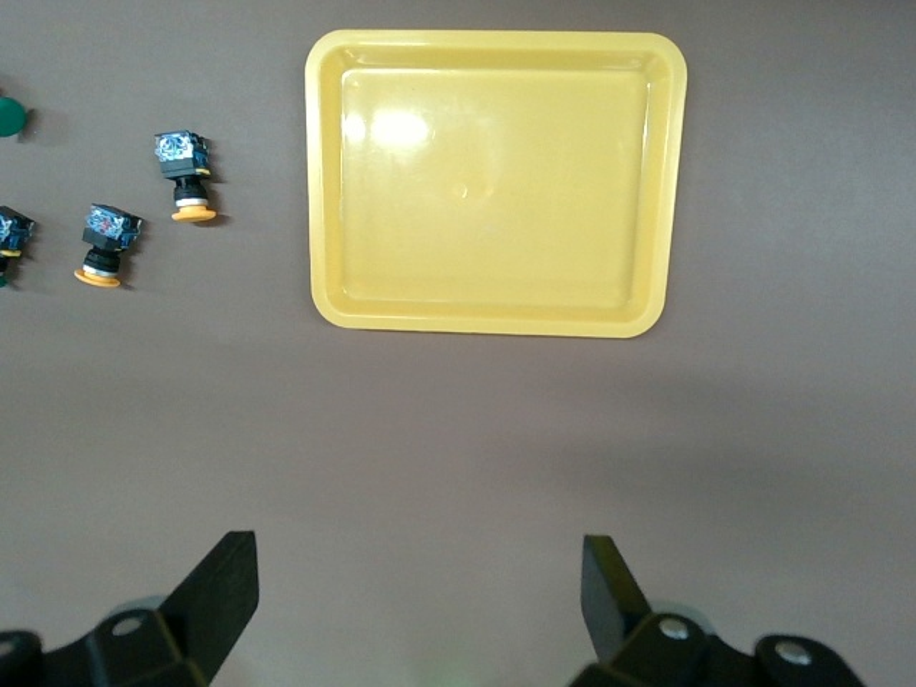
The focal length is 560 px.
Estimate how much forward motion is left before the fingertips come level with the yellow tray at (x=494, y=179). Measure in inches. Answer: I'd say 15.1 inches.
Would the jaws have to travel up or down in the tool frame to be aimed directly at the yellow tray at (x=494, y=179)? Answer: Move up.
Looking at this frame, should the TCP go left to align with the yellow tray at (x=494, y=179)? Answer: nope
